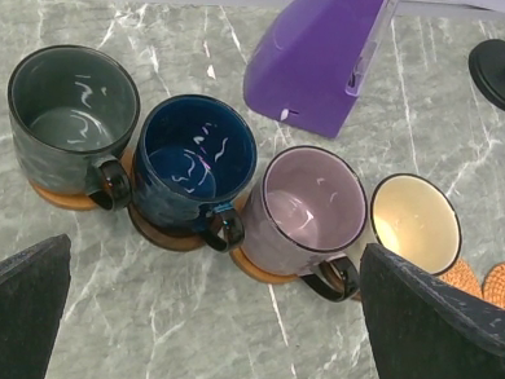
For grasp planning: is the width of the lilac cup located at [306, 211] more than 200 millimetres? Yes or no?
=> No.
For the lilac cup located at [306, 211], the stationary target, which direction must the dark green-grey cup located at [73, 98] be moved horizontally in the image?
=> Right.
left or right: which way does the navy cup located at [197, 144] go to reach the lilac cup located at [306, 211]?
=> Right.
